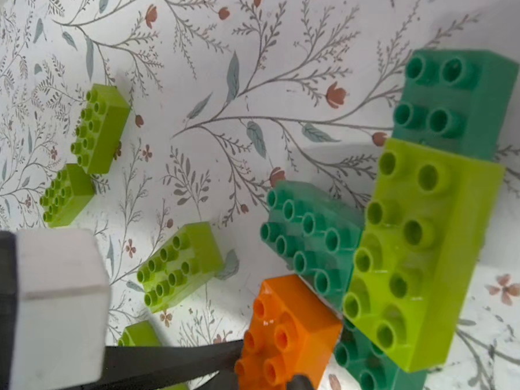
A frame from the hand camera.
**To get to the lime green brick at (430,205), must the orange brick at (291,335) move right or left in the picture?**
Right.

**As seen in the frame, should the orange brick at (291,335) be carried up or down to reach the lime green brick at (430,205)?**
Up.

